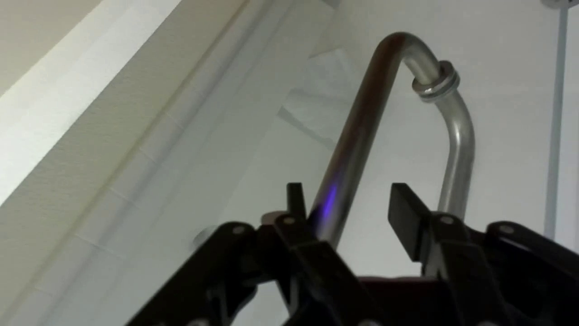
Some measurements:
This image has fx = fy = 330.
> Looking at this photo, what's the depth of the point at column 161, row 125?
794mm
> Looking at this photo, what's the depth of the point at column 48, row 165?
628mm
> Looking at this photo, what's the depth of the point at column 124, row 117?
729mm
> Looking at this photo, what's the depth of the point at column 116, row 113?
715mm
